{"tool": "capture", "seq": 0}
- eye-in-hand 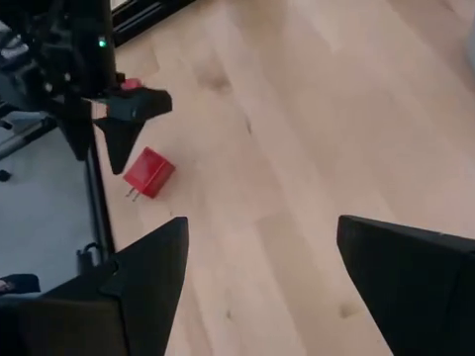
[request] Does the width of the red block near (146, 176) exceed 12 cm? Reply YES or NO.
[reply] NO.
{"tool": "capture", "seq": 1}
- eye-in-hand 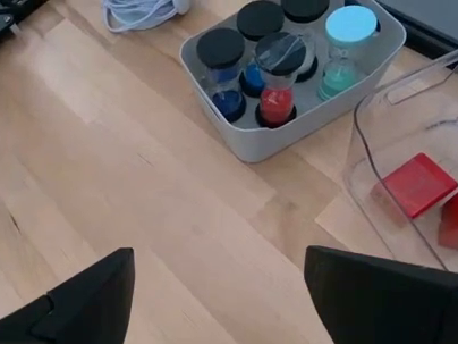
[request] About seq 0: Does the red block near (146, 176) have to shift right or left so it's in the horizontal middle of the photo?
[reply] Right.
